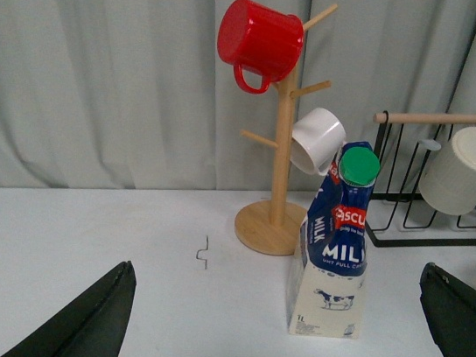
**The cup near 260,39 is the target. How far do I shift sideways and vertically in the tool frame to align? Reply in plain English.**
The sideways and vertical offset from the gripper's axis to the cup near 260,39 is 1.2 cm right and 2.8 cm up.

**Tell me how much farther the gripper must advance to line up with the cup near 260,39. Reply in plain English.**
Along where the gripper points, the separation between its tips and the cup near 260,39 is 29.3 cm.

